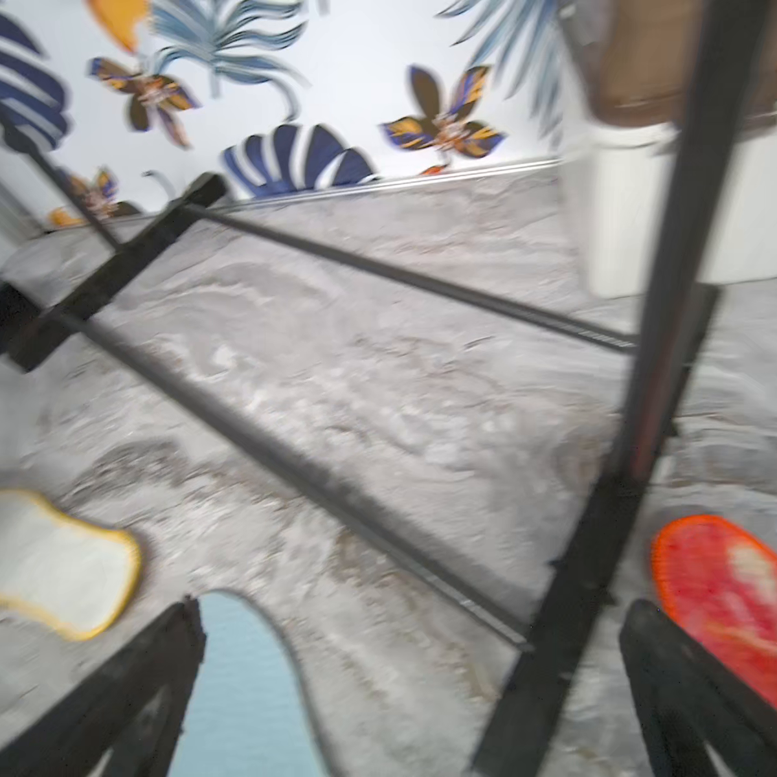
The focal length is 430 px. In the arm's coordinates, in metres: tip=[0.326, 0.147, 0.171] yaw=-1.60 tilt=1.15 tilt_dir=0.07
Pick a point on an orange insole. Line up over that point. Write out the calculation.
Orange insole: at (737, 597)
Spot straight below the gripper: (487, 700)
Gap right in the image ≈ 0.127 m
Gap up in the image ≈ 0.036 m
Image right, in the arm's axes = (cos(yaw), sin(yaw)) = (cos(-1.60), sin(-1.60)) = (-0.029, -1.000)
Image up, in the arm's axes = (-sin(yaw), cos(yaw)) = (1.000, -0.029)
Move = gap right × image right + gap up × image up = 0.127 × (-0.029, -1.000) + 0.036 × (1.000, -0.029) = (0.032, -0.128) m
Goal = tip + move = (0.326, 0.147) + (0.032, -0.128) = (0.358, 0.019) m
Distance to move = √(0.032² + (-0.128)²) = 0.132 m
Lined up already (within 0.02 m)? 0.132 ≥ 0.02, so no
